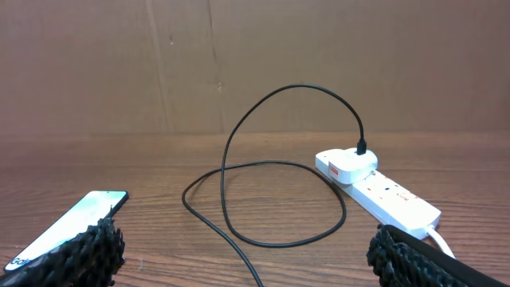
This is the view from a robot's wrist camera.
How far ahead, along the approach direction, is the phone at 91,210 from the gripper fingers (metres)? approx. 0.247 metres
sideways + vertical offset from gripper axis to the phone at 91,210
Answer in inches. 10.0 inches left, then 7.5 inches down
